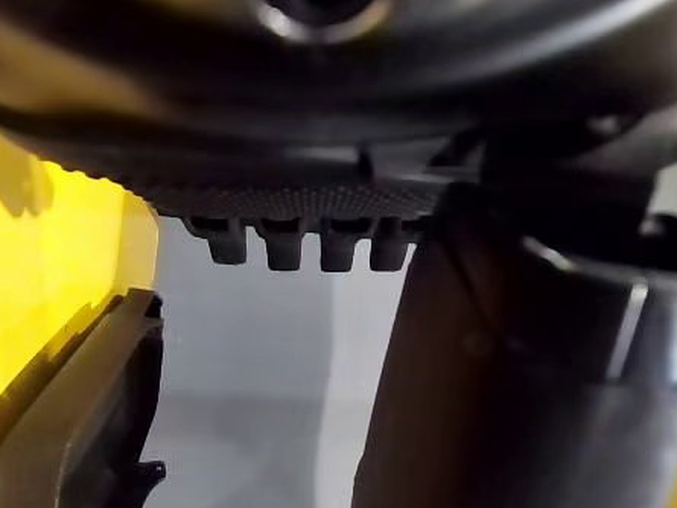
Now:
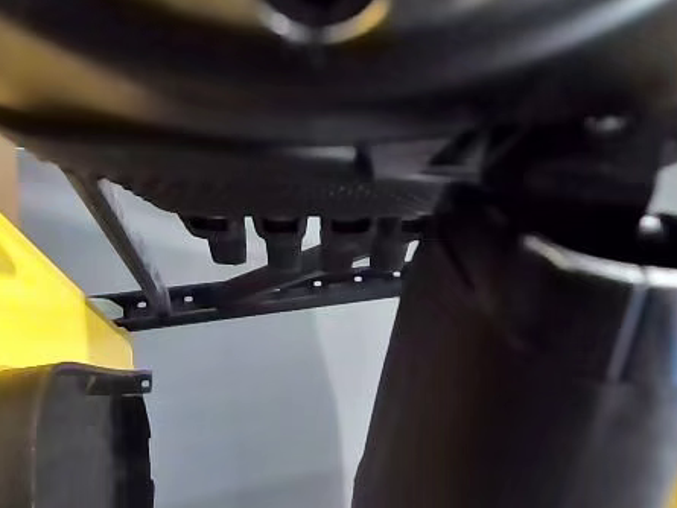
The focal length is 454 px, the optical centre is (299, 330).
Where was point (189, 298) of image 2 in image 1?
hidden
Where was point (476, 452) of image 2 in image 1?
on the gripper
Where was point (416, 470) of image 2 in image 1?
on the gripper
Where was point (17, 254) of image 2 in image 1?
hidden
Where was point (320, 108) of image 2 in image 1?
on the gripper
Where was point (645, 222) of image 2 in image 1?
on the gripper
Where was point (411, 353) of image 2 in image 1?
on the gripper
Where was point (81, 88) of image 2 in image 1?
on the gripper
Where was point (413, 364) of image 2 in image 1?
on the gripper
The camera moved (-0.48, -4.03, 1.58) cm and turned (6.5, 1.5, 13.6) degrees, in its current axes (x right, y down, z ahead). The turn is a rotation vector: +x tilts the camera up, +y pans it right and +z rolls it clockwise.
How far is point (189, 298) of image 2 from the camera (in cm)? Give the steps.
Match in image 1: hidden, so can't triangulate
Estimated depth ≈ 61.0 cm
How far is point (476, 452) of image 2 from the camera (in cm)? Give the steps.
Match in image 1: it moves with the camera, so can't triangulate
Estimated depth ≈ 5.6 cm
